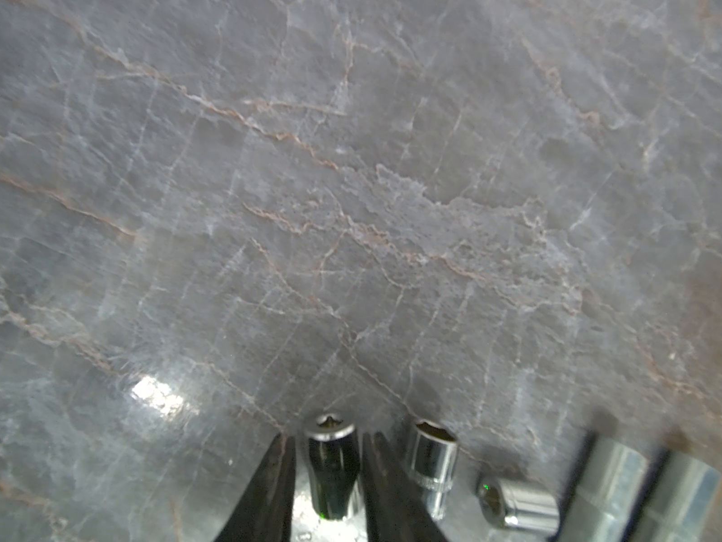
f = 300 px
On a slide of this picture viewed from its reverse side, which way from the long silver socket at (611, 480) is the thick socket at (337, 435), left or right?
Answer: right
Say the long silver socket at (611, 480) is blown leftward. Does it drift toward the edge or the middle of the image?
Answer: the middle
